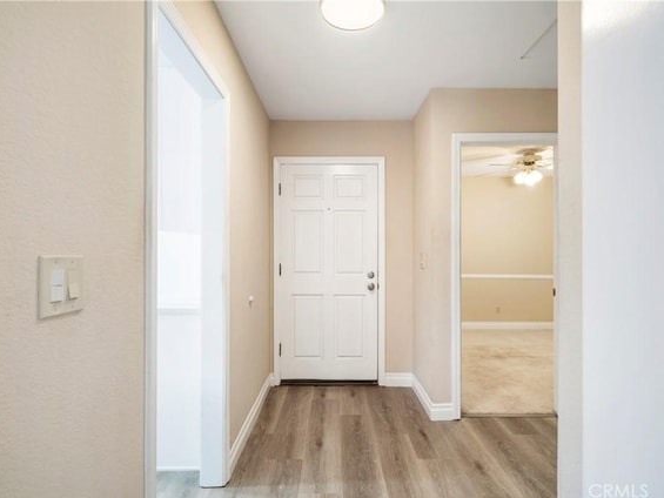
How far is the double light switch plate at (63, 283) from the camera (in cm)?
76.3
